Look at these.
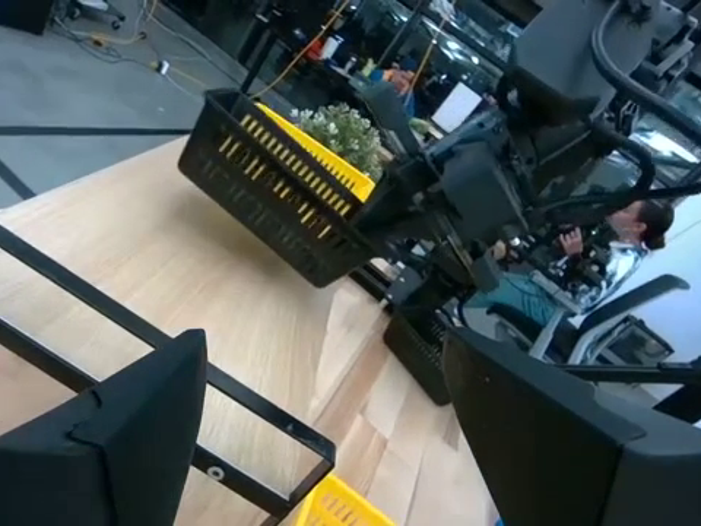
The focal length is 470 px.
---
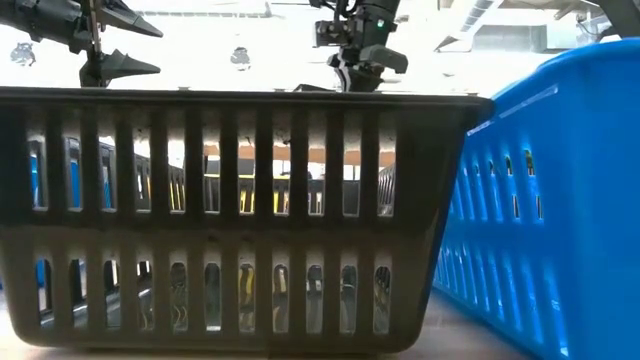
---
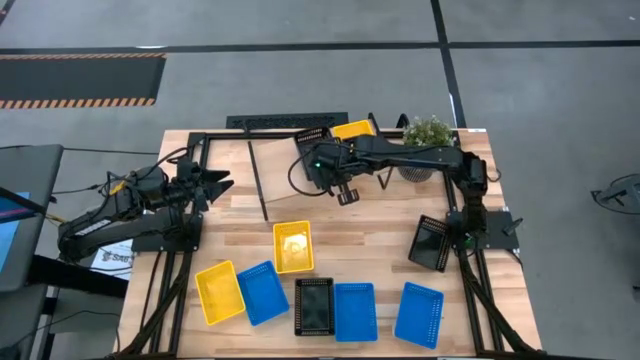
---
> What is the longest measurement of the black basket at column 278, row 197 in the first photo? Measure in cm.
15.2 cm.
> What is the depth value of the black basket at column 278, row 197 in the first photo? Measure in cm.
33.1 cm.
